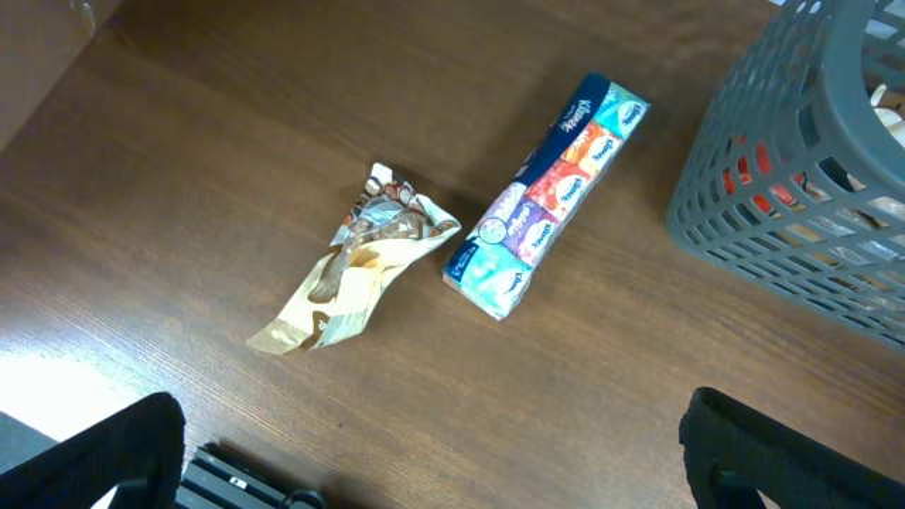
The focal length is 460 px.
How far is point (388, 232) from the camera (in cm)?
43.3
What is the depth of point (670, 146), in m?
0.521
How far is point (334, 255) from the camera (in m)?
0.467
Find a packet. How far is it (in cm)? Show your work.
Location: (398, 226)
Edges: (307, 349), (418, 194)
Span in pixels = √((418 − 307)² + (349 − 194)²) = 191 px
Actual span ≈ 17.8 cm
Depth = focal length × actual span / span in pixels = 460 × 17.8 / 191 = 42.9 cm
